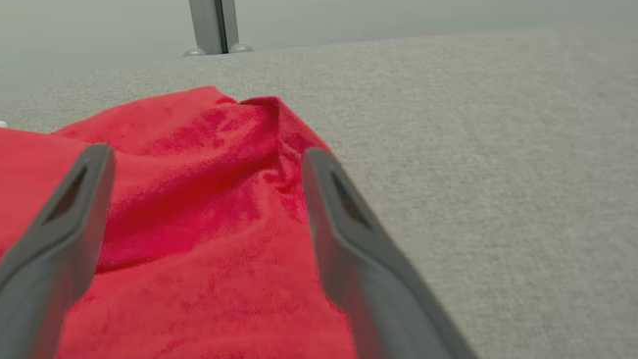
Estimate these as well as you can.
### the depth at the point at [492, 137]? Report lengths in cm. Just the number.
28.8

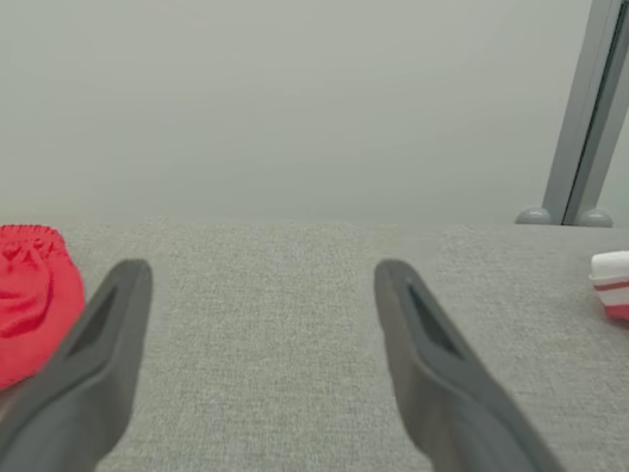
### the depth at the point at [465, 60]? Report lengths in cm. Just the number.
62.9

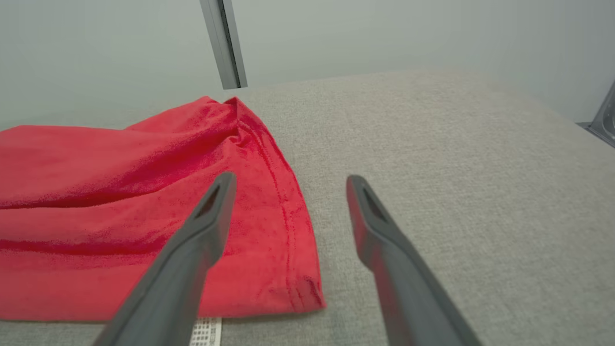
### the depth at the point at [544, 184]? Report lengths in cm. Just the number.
21.8

